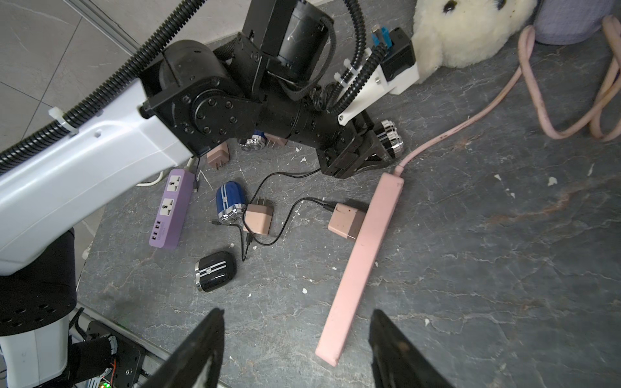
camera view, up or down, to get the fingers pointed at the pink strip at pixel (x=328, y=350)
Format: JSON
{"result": "down"}
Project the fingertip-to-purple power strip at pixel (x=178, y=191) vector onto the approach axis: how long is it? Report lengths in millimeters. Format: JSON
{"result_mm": 344}
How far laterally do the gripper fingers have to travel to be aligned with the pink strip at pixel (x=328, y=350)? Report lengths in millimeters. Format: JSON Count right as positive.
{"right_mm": 33}
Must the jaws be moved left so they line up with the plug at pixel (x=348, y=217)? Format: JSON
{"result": false}
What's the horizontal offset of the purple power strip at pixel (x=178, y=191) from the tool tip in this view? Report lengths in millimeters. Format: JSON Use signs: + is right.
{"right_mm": -256}
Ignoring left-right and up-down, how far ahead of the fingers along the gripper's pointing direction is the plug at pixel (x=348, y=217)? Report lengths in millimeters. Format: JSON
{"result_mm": 196}
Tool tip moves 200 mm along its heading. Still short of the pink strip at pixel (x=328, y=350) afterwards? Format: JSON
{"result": false}
